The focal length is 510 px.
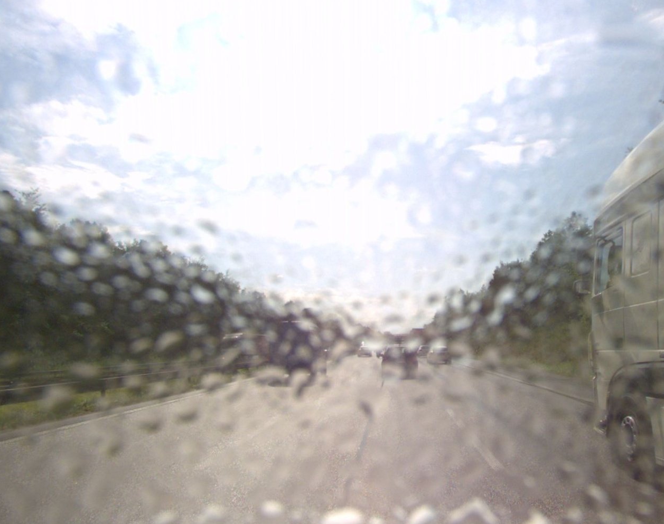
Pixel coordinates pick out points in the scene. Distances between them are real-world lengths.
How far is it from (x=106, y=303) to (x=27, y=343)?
50.5ft

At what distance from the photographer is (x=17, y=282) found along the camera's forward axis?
162ft

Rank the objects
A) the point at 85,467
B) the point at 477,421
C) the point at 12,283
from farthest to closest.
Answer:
the point at 12,283
the point at 477,421
the point at 85,467

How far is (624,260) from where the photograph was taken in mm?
5264

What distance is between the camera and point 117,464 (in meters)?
6.81

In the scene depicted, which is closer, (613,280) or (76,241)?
(613,280)

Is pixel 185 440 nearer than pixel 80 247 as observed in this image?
Yes

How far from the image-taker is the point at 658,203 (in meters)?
5.02

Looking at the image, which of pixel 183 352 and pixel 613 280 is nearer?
pixel 613 280

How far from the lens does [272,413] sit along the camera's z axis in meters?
11.5

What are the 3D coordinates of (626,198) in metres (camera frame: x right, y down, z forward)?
(3.40, -0.72, 5.70)

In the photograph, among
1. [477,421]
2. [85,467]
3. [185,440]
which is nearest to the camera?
[85,467]

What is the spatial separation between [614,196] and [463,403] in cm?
755

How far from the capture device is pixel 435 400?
43.8ft

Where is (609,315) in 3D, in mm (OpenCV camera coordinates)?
(3463, 647, 5972)

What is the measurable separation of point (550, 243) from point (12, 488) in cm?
7220

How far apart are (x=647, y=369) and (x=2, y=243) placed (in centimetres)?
5520

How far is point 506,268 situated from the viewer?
236 feet

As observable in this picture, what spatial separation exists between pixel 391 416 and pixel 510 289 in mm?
59037

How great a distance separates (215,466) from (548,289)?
5028 cm

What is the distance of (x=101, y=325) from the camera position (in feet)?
200

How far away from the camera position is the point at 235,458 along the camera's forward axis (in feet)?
22.3

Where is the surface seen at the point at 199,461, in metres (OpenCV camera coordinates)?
(-1.69, 2.58, 6.60)
